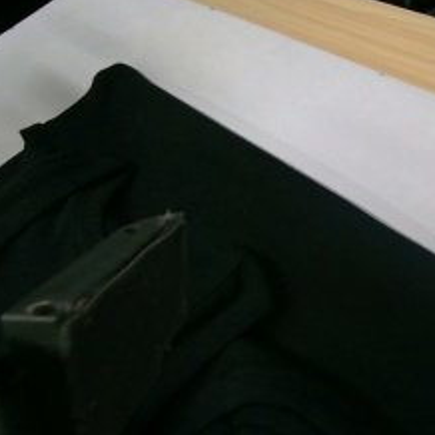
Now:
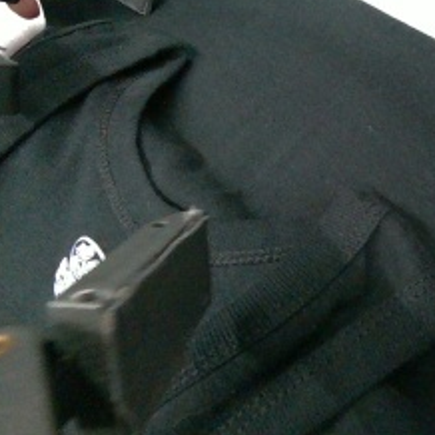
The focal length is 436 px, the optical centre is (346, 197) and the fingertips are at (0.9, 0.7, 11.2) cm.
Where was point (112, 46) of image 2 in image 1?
[83, 166]
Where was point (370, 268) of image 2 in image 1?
[237, 282]
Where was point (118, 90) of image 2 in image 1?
[88, 194]
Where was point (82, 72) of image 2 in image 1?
[65, 183]
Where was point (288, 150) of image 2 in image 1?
[197, 225]
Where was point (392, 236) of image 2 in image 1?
[249, 265]
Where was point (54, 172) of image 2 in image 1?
[47, 247]
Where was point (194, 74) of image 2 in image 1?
[137, 182]
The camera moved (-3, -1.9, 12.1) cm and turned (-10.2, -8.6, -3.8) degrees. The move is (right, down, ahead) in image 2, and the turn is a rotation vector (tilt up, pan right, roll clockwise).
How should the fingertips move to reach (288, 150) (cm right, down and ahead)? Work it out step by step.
In image 1: (197, 225)
Lens distortion: small, but the shift is too small to rely on once the turn is undone
Depth ≈ 15.8 cm
Right of the camera = (x − centre x) × depth ÷ focal length = (288 − 346) × 15.8 ÷ 436 = -2.1 cm
Down from the camera = (y − centre y) × depth ÷ focal length = (150 − 197) × 15.8 ÷ 436 = -1.7 cm
Offset = (right, down, depth) − fingertips = (-2.1, -1.7, 15.8) − (0.9, 0.7, 11.2) = (-3.0, -2.4, 4.6) cm
Between the fingers? no
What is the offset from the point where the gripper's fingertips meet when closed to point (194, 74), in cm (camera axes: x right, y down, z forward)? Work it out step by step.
In image 1: (137, 182)
Lens distortion: small
Without the rotation = (137, 182) rotated by (10.2, 8.6, 3.8) degrees = (213, 95)
Disparity in y = 95 − 74 = 21 px
Pixels from centre = 95 − 197 = -102 px
Depth = (focal length × move down − pixels from centre × move ahead) ÷ disparity = (436 × (-1.9) − (-102) × 12.1) ÷ 21 = (-828.4 − (-1234.2)) ÷ 21 = 405.8 ÷ 21 = 19.3 cm
Right of the camera = (x − centre x) × depth ÷ focal length = (194 − 346) × 19.3 ÷ 436 = -6.7 cm
Down from the camera = (y − centre y) × depth ÷ focal length = (74 − 197) × 19.3 ÷ 436 = -5.4 cm
Offset = (right, down, depth) − fingertips = (-6.7, -5.4, 19.3) − (0.9, 0.7, 11.2) = (-7.6, -6.1, 8.1) cm
Between the fingers? no
